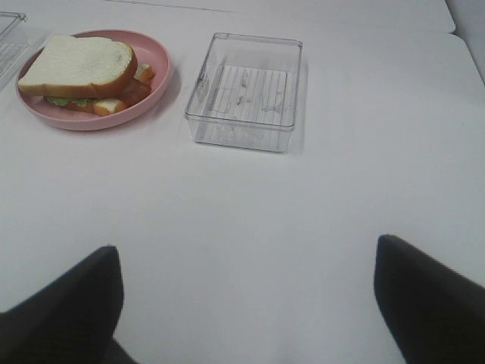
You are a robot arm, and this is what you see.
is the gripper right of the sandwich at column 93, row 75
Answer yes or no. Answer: Yes
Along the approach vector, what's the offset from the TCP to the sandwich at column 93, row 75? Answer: The fingertips would draw even with the sandwich at column 93, row 75 after a forward move of 39.3 centimetres.
